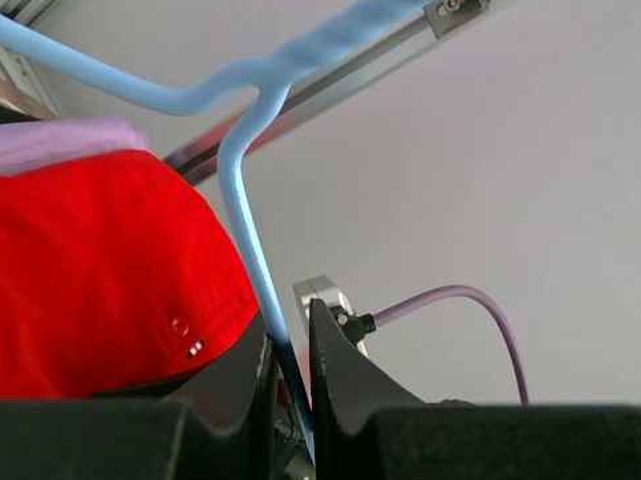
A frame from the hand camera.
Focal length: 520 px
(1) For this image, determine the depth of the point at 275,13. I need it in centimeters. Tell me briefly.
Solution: The point at 275,13 has a depth from the camera of 55.4 cm.
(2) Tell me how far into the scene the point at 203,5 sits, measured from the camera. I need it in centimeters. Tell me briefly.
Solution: Measured from the camera, the point at 203,5 is 57.8 cm away.
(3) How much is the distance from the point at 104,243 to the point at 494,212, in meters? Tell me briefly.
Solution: The distance of the point at 104,243 from the point at 494,212 is about 0.380 m.
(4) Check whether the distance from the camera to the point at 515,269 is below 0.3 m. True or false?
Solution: false
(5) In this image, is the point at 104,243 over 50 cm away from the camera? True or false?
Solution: false
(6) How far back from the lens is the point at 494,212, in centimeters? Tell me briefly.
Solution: In camera coordinates, the point at 494,212 has a depth of 54.2 cm.
